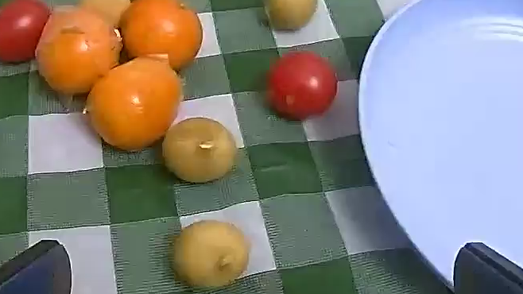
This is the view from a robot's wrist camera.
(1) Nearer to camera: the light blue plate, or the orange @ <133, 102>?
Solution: the orange
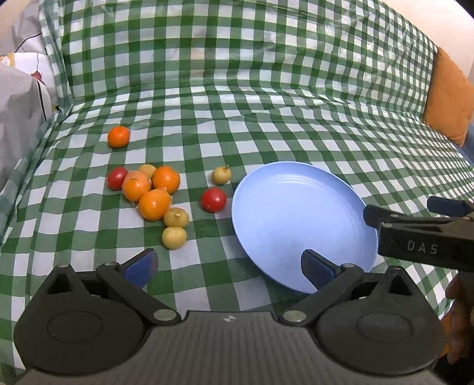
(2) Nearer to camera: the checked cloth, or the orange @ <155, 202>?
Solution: the orange
